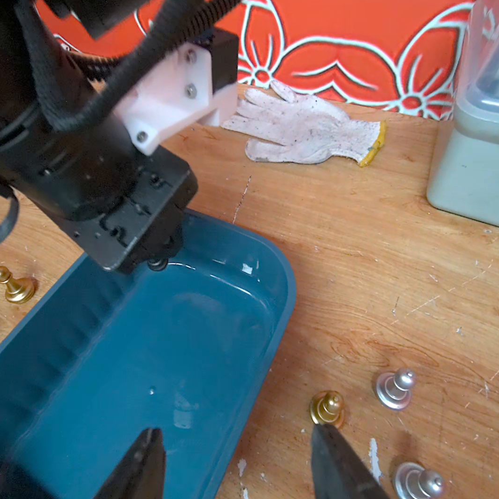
If the glove drifted to the right in the image, would it gain clearance from the silver pawn at pixel column 393, row 384?
=> no
Which direction, right or left, in the camera's frame, would you tell someone to slide the glove so it sits level with the gripper side to side?
=> left
For which would a laser rangefinder at the camera measure a shorter light flight time: the silver pawn at pixel column 393, row 384 or the glove?
=> the silver pawn
Moving the silver pawn at pixel column 393, row 384 and the glove only sideways so that one eclipses the other as seen from the camera, which gets eclipsed, the silver pawn at pixel column 393, row 384 or the glove?
=> the glove
